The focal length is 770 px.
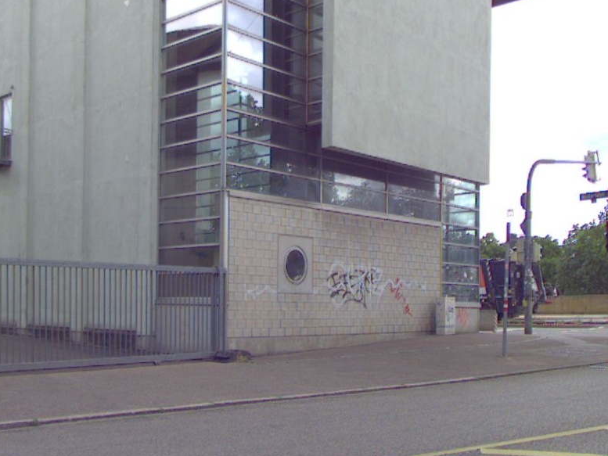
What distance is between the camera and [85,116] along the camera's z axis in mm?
21052

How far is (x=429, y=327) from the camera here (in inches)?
953

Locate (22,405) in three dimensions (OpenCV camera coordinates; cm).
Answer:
(-368, 222, 965)

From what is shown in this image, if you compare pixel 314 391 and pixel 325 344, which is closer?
pixel 314 391

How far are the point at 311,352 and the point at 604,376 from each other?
6346mm

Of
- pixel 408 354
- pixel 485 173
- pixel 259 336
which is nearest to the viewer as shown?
pixel 408 354

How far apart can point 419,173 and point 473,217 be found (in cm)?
355

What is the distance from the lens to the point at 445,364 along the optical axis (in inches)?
600

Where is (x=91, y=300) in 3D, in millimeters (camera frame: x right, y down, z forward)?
(-5765, 1880, 20369)

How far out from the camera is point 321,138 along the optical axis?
18992 millimetres

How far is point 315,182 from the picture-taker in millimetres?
20150

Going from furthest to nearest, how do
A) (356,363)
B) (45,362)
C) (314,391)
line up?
(356,363), (45,362), (314,391)

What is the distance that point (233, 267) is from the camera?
701 inches

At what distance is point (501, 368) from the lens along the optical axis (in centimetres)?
1518

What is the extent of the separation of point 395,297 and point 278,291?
17.1 feet

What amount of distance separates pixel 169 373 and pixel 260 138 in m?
7.36

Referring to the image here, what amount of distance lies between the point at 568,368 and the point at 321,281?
23.4 feet

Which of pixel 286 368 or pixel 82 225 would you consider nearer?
pixel 286 368

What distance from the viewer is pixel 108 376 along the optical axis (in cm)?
1233

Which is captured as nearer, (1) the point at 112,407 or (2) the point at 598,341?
(1) the point at 112,407

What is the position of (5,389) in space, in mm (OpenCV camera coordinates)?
(-4250, 2202, 10496)

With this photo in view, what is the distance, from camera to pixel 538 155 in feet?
92.5

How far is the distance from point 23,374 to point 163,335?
6461 millimetres
